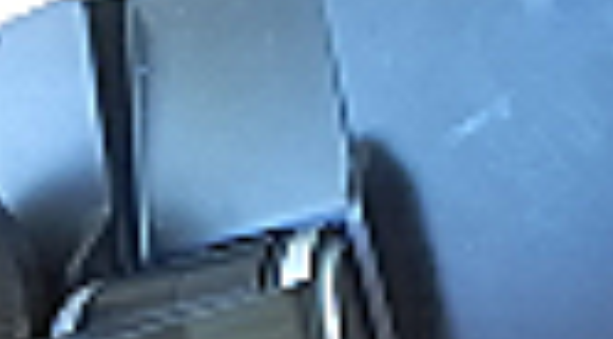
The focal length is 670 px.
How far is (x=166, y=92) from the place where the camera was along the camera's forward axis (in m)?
0.571

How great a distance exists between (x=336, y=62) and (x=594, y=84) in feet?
0.555

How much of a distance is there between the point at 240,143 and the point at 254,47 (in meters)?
0.079

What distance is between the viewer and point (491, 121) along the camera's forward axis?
40.6 cm

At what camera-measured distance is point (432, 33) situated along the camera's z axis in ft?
1.415

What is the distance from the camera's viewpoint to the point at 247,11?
55.2cm

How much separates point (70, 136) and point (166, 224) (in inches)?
4.36

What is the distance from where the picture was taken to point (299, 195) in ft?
1.575

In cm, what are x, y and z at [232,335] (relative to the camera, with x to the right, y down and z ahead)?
(-3.2, 7.4, 29.7)

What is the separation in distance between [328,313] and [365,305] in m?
0.038

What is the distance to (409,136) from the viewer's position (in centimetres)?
42.4

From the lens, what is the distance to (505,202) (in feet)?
1.288

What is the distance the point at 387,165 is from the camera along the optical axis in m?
0.424

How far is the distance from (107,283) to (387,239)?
176mm

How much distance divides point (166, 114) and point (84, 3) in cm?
11.9

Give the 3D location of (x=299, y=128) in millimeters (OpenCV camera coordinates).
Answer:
(-4, -29, 496)

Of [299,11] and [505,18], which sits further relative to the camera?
[299,11]

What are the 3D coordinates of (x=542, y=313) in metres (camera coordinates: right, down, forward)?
(0.138, 0.084, 0.372)

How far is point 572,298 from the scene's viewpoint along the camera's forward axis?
368mm

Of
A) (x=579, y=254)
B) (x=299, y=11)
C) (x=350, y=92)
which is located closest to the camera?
(x=579, y=254)

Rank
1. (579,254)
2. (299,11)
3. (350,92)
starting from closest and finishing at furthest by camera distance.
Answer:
(579,254) → (350,92) → (299,11)

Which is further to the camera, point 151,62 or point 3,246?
point 151,62
